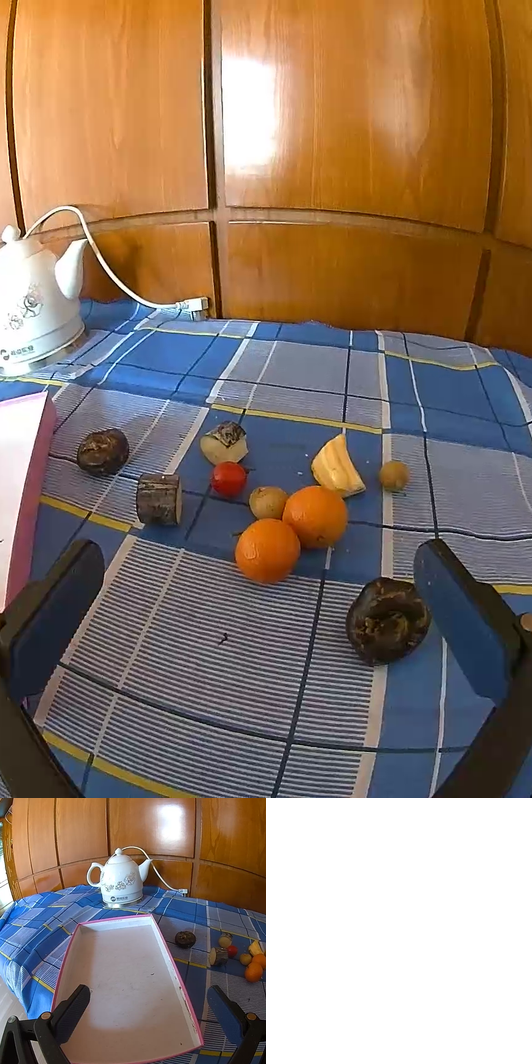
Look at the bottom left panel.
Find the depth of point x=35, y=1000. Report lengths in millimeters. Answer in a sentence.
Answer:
The z-distance from the camera to point x=35, y=1000 is 197 mm.
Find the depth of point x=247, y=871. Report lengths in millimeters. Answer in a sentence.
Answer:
The z-distance from the camera to point x=247, y=871 is 380 mm.
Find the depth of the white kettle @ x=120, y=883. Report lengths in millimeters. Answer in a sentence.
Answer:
The z-distance from the camera to the white kettle @ x=120, y=883 is 418 mm.
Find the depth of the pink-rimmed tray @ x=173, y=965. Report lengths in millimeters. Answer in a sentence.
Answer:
The z-distance from the camera to the pink-rimmed tray @ x=173, y=965 is 202 mm.
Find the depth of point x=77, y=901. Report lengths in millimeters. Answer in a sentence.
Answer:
The z-distance from the camera to point x=77, y=901 is 506 mm.
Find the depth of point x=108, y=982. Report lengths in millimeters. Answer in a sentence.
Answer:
The z-distance from the camera to point x=108, y=982 is 217 mm.
